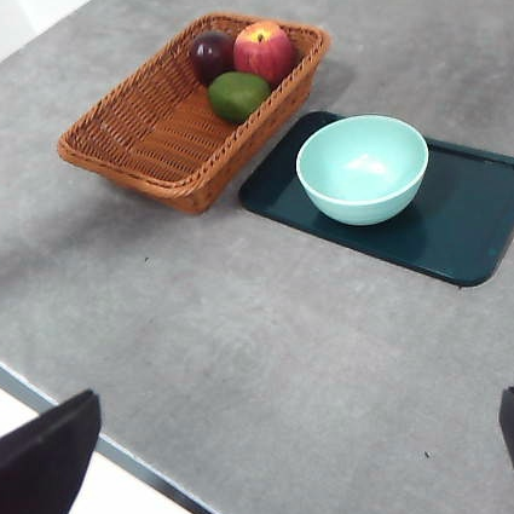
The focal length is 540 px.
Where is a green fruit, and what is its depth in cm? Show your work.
Pixel: (237, 92)
Opposite edges: (216, 113), (254, 75)
Span in the image = sqrt((254 - 216)^2 + (113 - 75)^2) = 54 px
Actual span ≈ 5.9 cm
Depth = focal length * actual span / span in the image = 540 * 5.9 / 54 = 59.0 cm
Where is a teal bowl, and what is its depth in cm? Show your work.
Pixel: (361, 167)
Opposite edges: (308, 196), (422, 139)
Span in the image = sqrt((422 - 308)^2 + (196 - 139)^2) = 127 px
Actual span ≈ 12.0 cm
Depth = focal length * actual span / span in the image = 540 * 12.0 / 127 = 51.0 cm
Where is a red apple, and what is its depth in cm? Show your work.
Pixel: (264, 52)
Opposite edges: (237, 37), (294, 64)
Span in the image = sqrt((294 - 237)^2 + (64 - 37)^2) = 63 px
Actual span ≈ 7.0 cm
Depth = focal length * actual span / span in the image = 540 * 7.0 / 63 = 60.0 cm
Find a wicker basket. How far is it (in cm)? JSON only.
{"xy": [151, 137], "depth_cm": 64.3}
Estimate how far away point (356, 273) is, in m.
0.493
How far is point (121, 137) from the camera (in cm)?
62.7
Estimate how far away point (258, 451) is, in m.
0.406
